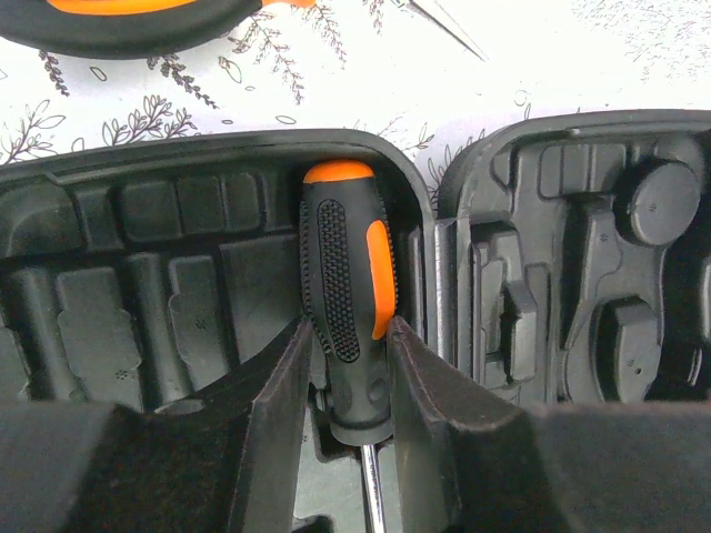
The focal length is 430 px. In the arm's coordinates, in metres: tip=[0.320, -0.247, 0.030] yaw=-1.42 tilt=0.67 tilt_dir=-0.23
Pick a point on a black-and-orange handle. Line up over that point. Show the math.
Black-and-orange handle: pixel (82, 28)
Going straight down, the gripper lands at: (346, 326)
Error right in the picture ≈ -0.071 m
Error up in the picture ≈ 0.090 m
Picture right, in the arm's axes = (cos(yaw), sin(yaw)) = (cos(-1.42), sin(-1.42)) = (0.150, -0.989)
Picture up, in the arm's axes = (-sin(yaw), cos(yaw)) = (0.989, 0.150)
Move = error right · picture right + error up · picture up = -0.071 · (0.150, -0.989) + 0.090 · (0.989, 0.150) = (0.078, 0.084) m
Target = tip + move = (0.320, -0.247) + (0.078, 0.084) = (0.398, -0.163) m
Distance to move = √(0.078² + 0.084²) = 0.115 m
Lined up before moving (within 0.02 m)? 0.115 ≥ 0.02, so no
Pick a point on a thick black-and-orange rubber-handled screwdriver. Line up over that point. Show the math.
Thick black-and-orange rubber-handled screwdriver: pixel (347, 250)
Going straight down, the gripper lands at: (346, 326)
Error right in the picture ≈ -0.004 m
Error up in the picture ≈ 0.029 m
Picture right, in the arm's axes = (cos(yaw), sin(yaw)) = (cos(-1.42), sin(-1.42)) = (0.150, -0.989)
Picture up, in the arm's axes = (-sin(yaw), cos(yaw)) = (0.989, 0.150)
Move = error right · picture right + error up · picture up = -0.004 · (0.150, -0.989) + 0.029 · (0.989, 0.150) = (0.028, 0.008) m
Target = tip + move = (0.320, -0.247) + (0.028, 0.008) = (0.348, -0.239) m
Distance to move = √(0.028² + 0.008²) = 0.029 m
Lined up before moving (within 0.02 m)? 0.029 ≥ 0.02, so no
